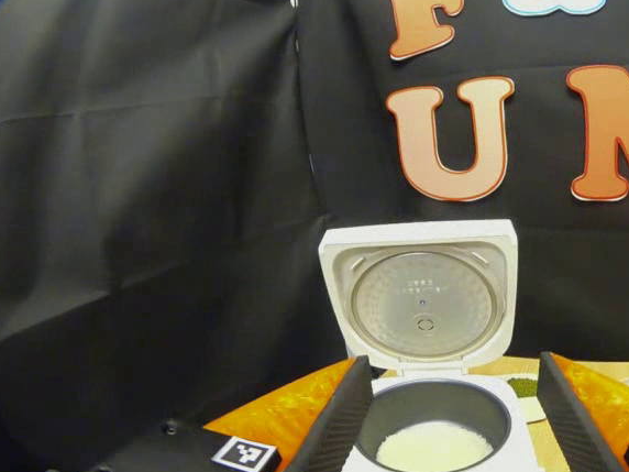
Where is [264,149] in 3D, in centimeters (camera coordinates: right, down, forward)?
(-15.3, -26.6, 96.0)

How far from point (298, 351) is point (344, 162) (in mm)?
649

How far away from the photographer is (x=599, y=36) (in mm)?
406

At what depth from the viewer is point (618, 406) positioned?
67mm

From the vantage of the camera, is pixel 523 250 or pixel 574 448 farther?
pixel 523 250

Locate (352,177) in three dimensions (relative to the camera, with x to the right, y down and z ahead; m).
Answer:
(0.108, -0.195, 1.027)

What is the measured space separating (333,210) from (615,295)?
837mm

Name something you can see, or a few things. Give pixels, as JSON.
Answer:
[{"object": "rice cooker", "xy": [433, 469]}]

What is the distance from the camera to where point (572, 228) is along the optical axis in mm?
562

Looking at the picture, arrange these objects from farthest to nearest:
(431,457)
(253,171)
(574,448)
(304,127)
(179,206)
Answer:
(304,127) → (253,171) → (179,206) → (431,457) → (574,448)

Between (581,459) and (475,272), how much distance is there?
337 millimetres

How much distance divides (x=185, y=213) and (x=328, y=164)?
48.7 centimetres

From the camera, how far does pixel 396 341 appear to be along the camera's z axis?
48.1cm

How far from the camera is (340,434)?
0.354 ft

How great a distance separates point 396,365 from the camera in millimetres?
495

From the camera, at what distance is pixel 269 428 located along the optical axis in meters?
0.098

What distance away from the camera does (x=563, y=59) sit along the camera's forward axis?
0.478 metres

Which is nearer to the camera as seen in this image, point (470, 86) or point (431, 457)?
point (431, 457)
